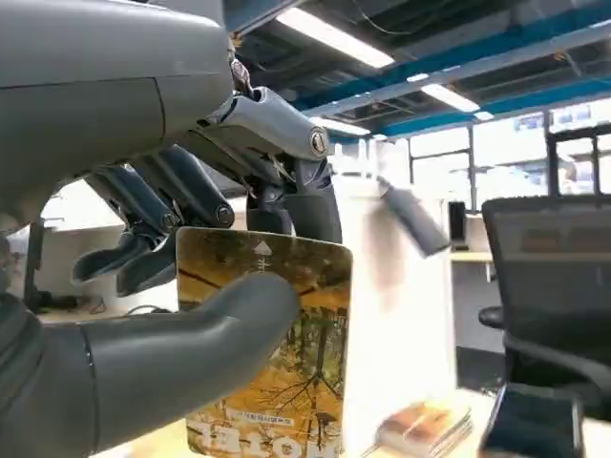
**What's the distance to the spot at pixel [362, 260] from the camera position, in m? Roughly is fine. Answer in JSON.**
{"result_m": 0.35}

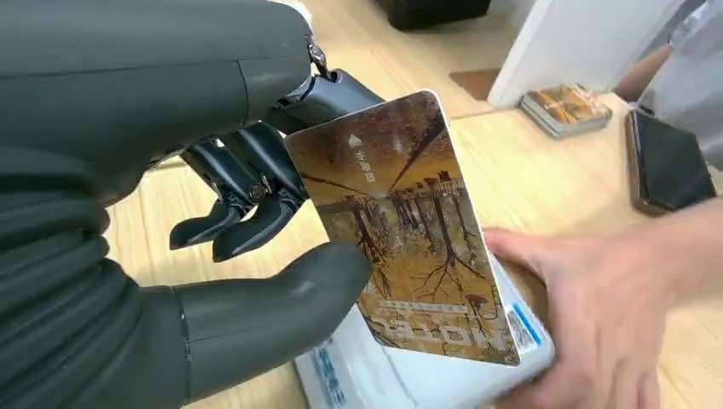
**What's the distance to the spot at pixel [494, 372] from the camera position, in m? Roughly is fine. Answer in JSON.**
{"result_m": 0.16}

